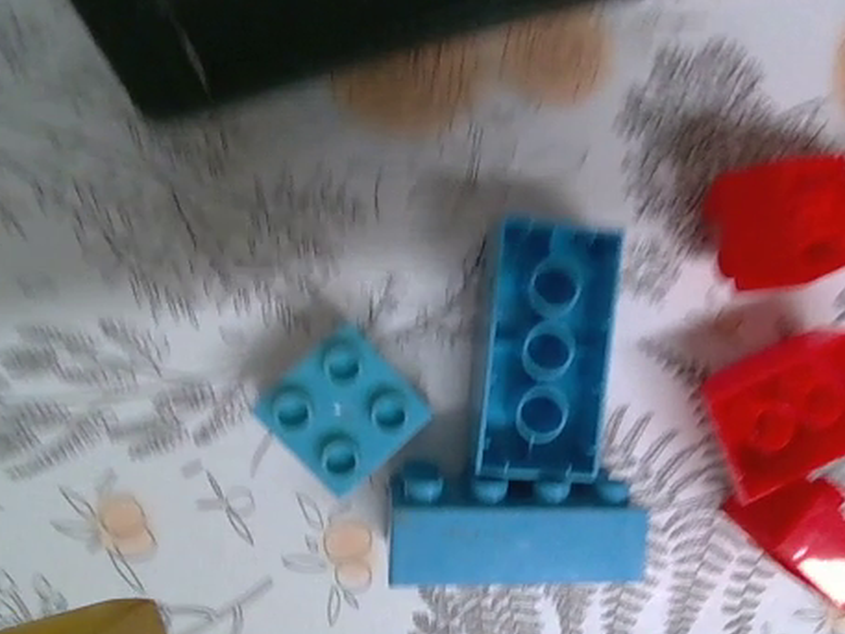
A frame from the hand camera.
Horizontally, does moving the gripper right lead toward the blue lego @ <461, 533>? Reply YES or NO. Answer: NO
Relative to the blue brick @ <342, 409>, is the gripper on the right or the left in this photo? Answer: right
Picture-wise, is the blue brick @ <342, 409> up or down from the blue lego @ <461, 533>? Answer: up
